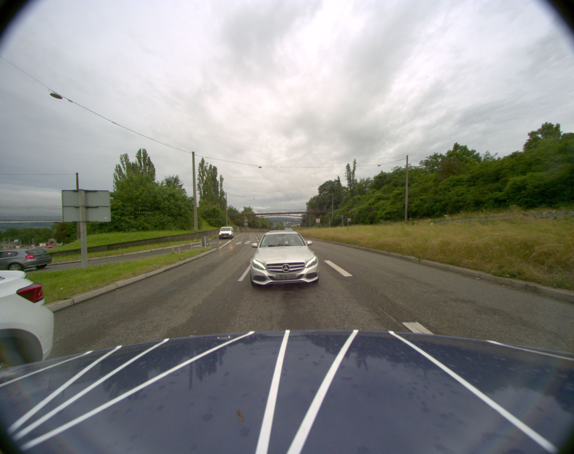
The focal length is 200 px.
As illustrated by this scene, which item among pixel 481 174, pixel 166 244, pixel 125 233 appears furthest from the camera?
pixel 481 174

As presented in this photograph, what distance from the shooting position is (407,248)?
347 inches

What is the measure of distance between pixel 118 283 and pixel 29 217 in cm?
7575

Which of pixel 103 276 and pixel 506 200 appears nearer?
pixel 103 276

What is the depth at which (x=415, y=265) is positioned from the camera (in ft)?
25.7

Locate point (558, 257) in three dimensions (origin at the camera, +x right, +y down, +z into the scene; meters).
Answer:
(6.41, 0.67, 4.78)

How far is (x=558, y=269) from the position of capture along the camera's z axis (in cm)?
474

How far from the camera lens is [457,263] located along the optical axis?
663 centimetres

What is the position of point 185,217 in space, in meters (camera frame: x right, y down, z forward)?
(-15.84, -1.77, 31.14)

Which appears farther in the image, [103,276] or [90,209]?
[90,209]

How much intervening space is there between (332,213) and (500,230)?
208 feet

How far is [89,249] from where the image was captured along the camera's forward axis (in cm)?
1828

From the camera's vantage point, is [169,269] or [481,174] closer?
[169,269]

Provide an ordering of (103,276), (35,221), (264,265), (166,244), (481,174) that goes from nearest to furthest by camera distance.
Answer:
(264,265) < (103,276) < (166,244) < (481,174) < (35,221)

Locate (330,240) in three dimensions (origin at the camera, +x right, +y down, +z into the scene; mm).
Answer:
(4133, 1101, 19540)

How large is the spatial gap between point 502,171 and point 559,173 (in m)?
5.84

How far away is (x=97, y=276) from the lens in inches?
274

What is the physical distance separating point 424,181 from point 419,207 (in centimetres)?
1533

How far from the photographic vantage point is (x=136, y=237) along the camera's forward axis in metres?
21.5

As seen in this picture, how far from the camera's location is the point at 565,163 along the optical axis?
18.8m

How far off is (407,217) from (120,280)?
3585 centimetres

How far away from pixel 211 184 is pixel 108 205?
67492mm

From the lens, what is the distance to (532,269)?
5109 millimetres
